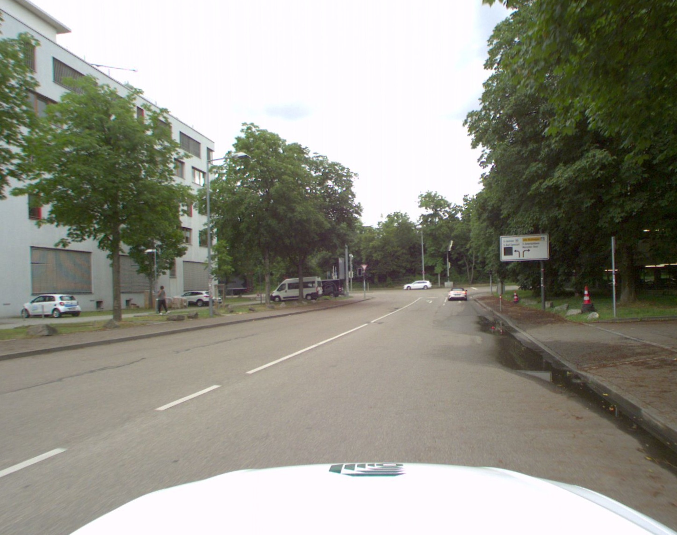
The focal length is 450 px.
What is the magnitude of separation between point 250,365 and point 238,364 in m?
0.27

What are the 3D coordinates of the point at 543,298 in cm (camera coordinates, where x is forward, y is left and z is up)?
(3000, -1396, -209)

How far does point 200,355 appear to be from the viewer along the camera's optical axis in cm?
1061

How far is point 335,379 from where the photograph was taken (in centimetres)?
780

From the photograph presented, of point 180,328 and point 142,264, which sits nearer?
point 180,328

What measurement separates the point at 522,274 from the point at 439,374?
24679 mm

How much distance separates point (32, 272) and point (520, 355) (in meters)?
34.4

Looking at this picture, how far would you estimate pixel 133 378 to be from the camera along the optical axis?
7.98 meters

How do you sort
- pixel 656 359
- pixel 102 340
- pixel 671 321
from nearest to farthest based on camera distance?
pixel 656 359 < pixel 102 340 < pixel 671 321

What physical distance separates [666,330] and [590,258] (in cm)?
1428

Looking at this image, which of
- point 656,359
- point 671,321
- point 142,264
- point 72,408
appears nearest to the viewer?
point 72,408

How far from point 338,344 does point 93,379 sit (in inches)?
250

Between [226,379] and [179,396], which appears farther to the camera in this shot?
[226,379]

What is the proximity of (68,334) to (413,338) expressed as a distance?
1121 cm

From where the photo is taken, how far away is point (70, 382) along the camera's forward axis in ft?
25.0

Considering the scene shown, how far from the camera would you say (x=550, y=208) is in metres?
18.5

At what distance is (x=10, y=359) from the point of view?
10.4 m

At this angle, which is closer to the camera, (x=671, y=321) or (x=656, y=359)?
(x=656, y=359)

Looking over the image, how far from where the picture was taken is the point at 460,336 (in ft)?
46.1

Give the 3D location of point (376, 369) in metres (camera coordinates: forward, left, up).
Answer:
(8.69, -0.74, -1.96)

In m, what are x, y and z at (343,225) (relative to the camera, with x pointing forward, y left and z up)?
(39.28, -0.50, 3.52)

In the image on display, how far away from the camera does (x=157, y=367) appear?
8903 mm

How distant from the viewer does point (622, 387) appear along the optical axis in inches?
245
